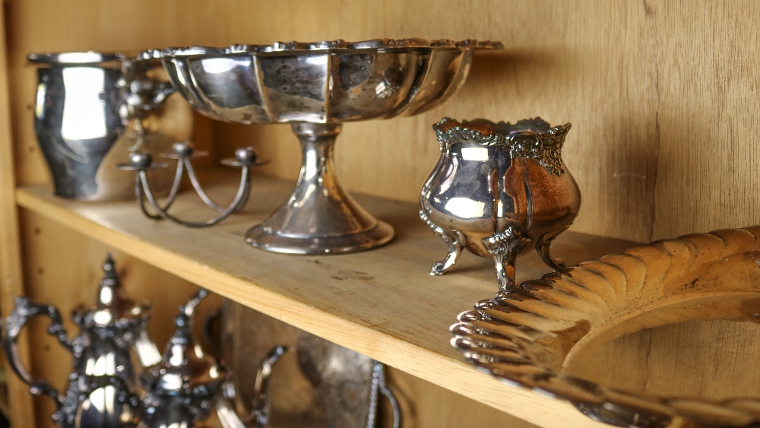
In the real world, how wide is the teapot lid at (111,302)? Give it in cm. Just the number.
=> 7
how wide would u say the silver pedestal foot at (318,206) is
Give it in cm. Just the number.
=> 10
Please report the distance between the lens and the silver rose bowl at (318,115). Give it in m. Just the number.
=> 0.66
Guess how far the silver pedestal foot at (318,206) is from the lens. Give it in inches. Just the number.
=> 29
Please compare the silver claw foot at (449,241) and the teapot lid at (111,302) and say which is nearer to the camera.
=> silver claw foot
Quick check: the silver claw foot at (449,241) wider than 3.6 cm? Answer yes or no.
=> No.
